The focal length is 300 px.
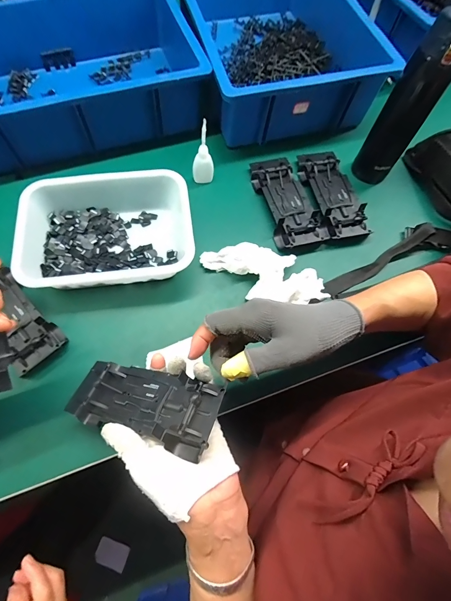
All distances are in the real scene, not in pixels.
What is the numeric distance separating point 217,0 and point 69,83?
0.484 metres

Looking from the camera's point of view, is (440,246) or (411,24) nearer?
(440,246)

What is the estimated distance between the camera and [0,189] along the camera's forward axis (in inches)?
20.88

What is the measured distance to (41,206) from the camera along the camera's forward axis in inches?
18.11

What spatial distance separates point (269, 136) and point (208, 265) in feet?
0.986

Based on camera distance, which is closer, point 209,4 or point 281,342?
point 281,342

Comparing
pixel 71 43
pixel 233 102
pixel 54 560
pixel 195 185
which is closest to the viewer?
pixel 233 102

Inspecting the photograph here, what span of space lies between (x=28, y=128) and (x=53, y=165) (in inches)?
2.92

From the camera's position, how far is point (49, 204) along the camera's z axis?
0.467 meters

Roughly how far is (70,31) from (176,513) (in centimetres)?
87.8

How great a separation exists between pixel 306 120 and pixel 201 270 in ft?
1.156

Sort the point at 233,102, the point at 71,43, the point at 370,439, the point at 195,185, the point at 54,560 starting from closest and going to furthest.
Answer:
1. the point at 370,439
2. the point at 233,102
3. the point at 195,185
4. the point at 71,43
5. the point at 54,560

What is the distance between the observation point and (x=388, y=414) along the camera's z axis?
0.948 ft

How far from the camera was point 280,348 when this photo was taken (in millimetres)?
283

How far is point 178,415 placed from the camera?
280 mm

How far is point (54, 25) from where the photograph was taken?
2.022 feet

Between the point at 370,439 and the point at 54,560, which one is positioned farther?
the point at 54,560

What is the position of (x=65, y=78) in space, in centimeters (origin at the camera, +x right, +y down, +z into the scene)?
(-33.7, -45.5, 63.4)

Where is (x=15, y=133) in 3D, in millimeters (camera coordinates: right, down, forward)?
(-335, -259, 469)

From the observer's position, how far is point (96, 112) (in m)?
0.495

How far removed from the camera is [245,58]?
2.186 ft

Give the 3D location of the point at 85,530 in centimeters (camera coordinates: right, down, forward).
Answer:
(-44.3, 72.7, 86.1)

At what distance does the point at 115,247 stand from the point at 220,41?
56.9cm
